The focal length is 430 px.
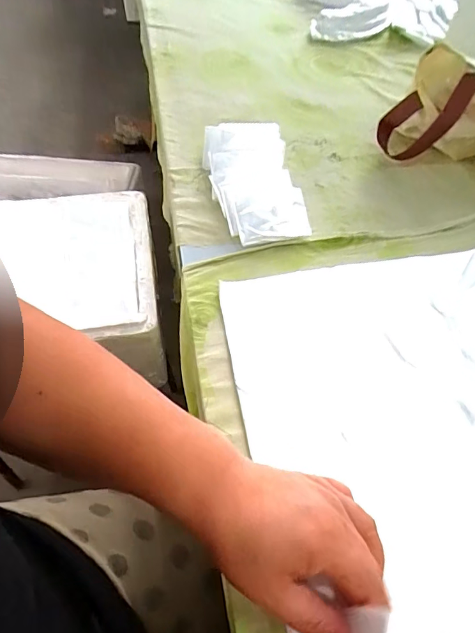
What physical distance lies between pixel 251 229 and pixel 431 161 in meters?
0.30

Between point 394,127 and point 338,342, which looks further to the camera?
point 394,127

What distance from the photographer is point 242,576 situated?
0.894ft

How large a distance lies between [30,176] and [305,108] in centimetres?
93.8

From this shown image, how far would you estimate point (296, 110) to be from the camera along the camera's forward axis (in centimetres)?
71.5

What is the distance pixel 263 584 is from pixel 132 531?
20.1 centimetres

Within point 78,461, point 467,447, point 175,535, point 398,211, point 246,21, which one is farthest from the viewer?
point 246,21

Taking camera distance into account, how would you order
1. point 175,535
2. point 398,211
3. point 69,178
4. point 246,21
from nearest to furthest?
point 175,535 → point 398,211 → point 246,21 → point 69,178

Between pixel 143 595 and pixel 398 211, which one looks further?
pixel 398 211

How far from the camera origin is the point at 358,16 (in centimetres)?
90.3

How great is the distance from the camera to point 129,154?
71.09 inches

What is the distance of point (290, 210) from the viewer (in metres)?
0.53

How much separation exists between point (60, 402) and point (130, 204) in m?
0.41

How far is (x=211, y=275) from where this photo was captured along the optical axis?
492 mm

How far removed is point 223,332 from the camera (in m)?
0.45

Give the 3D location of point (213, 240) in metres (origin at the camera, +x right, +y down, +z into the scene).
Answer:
(-0.029, -0.094, 0.531)

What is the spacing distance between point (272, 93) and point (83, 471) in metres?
0.70

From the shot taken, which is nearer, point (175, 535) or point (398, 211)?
point (175, 535)

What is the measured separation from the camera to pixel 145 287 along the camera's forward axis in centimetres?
54.8

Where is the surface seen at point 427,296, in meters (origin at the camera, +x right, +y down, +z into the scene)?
(0.206, -0.022, 0.469)

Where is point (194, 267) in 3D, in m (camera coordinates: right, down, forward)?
(-0.050, -0.057, 0.503)

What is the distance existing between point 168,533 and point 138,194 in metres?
0.47

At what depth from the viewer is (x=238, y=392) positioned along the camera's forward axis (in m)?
0.40
